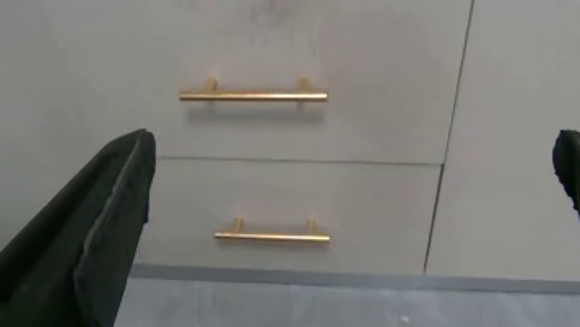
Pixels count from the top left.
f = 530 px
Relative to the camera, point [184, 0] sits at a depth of 0.48 metres.
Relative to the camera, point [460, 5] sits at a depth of 0.45 metres.
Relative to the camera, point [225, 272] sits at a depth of 0.83 metres.
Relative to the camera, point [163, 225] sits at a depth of 0.71 metres.
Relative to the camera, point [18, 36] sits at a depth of 0.53 metres.
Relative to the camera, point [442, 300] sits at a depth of 0.81 metres.
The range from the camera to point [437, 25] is 0.47 metres.
